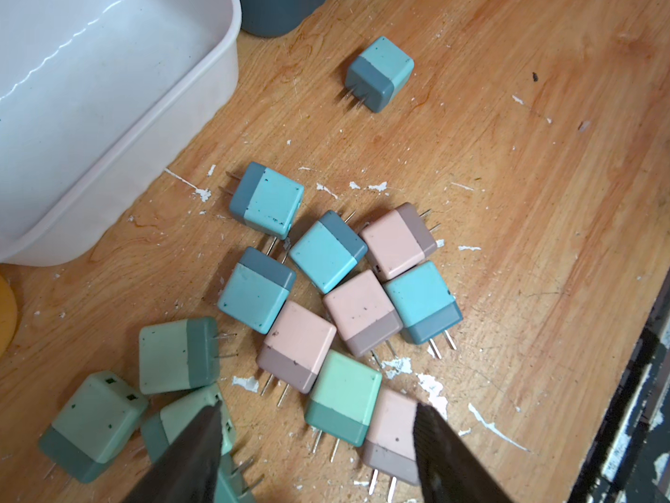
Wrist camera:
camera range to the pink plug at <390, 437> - 21 cm
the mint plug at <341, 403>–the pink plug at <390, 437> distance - 4 cm
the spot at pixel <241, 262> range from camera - 22 cm
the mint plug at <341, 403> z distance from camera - 21 cm
